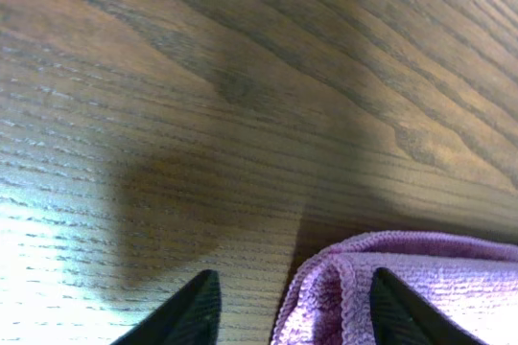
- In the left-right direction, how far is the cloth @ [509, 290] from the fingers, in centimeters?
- 9.3 cm to the right.
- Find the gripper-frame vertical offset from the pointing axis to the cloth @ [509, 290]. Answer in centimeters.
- 2.9 cm down.
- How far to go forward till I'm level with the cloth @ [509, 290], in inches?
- Roughly 0.9 in.
